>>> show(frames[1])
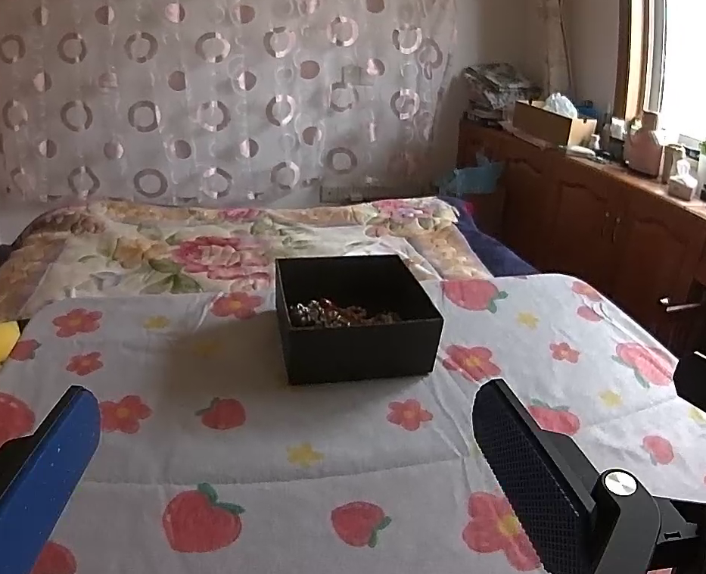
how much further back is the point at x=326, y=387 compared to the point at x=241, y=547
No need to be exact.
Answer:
0.14 metres.
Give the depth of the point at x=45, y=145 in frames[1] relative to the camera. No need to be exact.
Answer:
1.75 metres.
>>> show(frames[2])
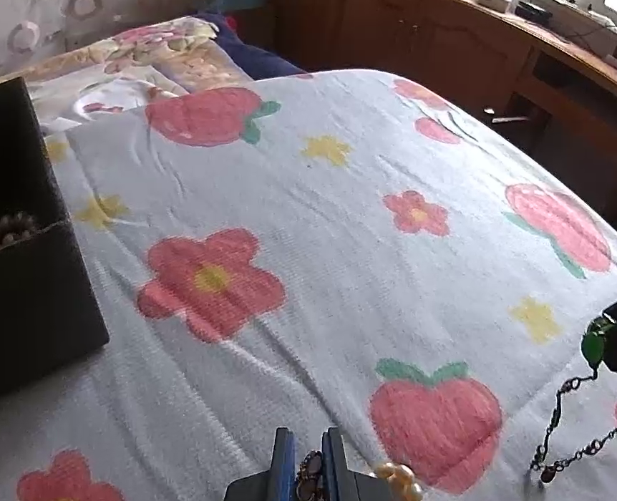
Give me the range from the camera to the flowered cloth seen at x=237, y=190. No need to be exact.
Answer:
0.21 metres.
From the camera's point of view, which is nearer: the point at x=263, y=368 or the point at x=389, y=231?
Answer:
The point at x=263, y=368.
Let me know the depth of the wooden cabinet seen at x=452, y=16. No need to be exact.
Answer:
1.14 metres.
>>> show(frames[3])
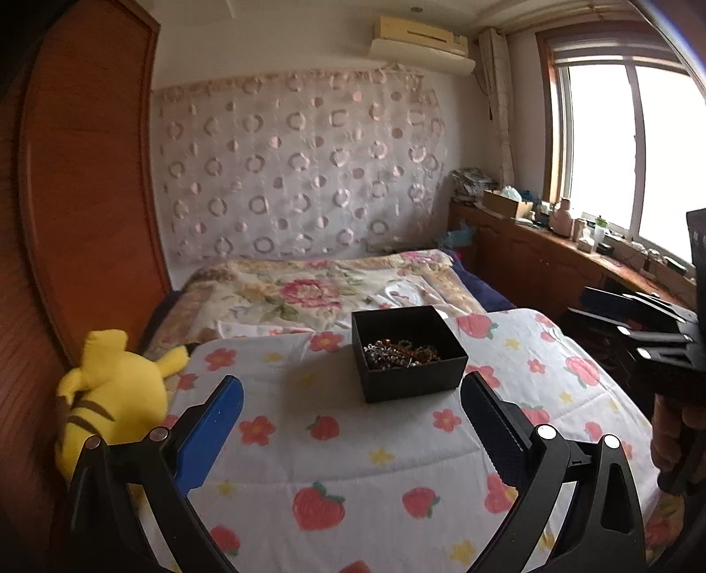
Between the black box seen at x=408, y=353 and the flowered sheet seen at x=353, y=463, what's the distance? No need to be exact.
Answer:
0.16 metres.
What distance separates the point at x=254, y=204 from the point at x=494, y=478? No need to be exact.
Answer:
2.09 metres.
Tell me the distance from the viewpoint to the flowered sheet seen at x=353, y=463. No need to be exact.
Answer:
0.24 metres.
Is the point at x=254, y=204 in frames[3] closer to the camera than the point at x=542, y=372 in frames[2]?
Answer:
No.
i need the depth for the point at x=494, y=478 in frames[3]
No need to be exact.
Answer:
0.21 metres.
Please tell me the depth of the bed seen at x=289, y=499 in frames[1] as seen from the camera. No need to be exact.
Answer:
0.27 metres.
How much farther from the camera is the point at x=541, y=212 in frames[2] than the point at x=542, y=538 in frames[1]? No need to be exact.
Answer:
0.17 metres.
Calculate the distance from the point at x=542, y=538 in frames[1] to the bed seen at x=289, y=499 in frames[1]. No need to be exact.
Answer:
0.23 metres.
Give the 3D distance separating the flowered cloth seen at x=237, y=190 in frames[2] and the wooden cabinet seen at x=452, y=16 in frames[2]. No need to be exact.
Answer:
1.24 metres.
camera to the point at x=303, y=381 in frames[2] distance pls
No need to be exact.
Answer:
0.14 metres.
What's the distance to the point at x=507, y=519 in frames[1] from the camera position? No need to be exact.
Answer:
0.27 metres.
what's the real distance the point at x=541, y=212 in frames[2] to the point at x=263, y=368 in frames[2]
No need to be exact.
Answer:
0.20 metres.
